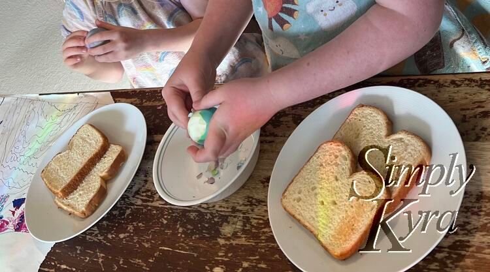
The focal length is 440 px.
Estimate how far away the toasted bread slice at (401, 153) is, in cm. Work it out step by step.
Edge pixels: (338, 128), (414, 185)
True span: about 11.9 cm
Span in the image = sqrt((414 - 338)^2 + (185 - 128)^2) = 95 px
Distance = focal length * true span / span in the image = 440 * 11.9 / 95 = 55.1 cm
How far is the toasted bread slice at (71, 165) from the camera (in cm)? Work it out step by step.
Edge pixels: (100, 131), (49, 189)
True span: about 14.4 cm
Span in the image = sqrt((100 - 49)^2 + (189 - 131)^2) = 77 px
Distance = focal length * true span / span in the image = 440 * 14.4 / 77 = 82.3 cm
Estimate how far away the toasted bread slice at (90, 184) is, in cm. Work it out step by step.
Edge pixels: (62, 209), (125, 150)
True span: about 15.1 cm
Span in the image = sqrt((125 - 62)^2 + (209 - 150)^2) = 86 px
Distance = focal length * true span / span in the image = 440 * 15.1 / 86 = 77.3 cm
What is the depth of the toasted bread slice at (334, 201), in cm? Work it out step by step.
Edge pixels: (295, 175), (365, 243)
True span: about 12.2 cm
Span in the image = sqrt((365 - 295)^2 + (243 - 175)^2) = 98 px
Distance = focal length * true span / span in the image = 440 * 12.2 / 98 = 54.8 cm
